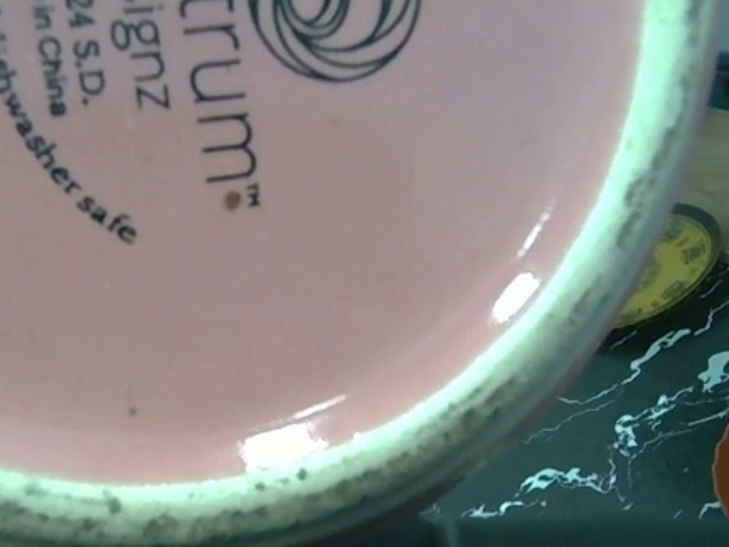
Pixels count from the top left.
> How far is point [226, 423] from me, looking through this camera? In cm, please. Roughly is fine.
6 cm
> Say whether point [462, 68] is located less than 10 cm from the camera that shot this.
yes
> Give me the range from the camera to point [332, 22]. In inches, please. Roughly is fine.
3 in
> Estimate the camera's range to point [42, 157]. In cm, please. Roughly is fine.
7 cm
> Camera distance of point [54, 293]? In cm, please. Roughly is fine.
6 cm
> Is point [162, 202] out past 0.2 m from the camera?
no
